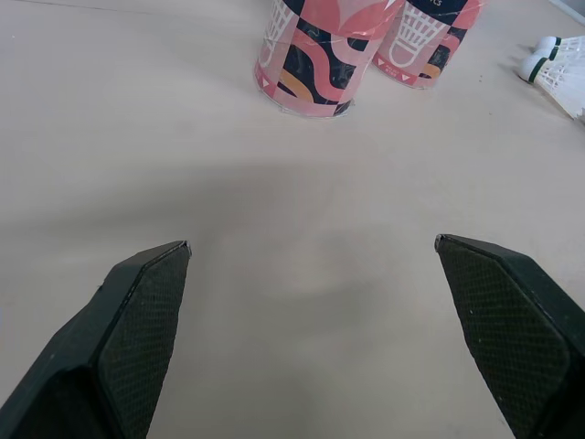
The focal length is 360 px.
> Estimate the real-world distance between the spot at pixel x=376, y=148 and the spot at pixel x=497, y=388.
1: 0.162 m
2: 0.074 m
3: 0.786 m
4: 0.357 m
1
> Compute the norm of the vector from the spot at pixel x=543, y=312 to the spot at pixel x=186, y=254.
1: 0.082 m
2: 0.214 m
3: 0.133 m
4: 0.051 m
1
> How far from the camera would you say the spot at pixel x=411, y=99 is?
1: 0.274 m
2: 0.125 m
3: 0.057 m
1
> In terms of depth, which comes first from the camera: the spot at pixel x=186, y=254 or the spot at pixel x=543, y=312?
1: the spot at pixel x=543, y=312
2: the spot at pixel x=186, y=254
1
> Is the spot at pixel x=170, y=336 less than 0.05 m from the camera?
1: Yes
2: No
2
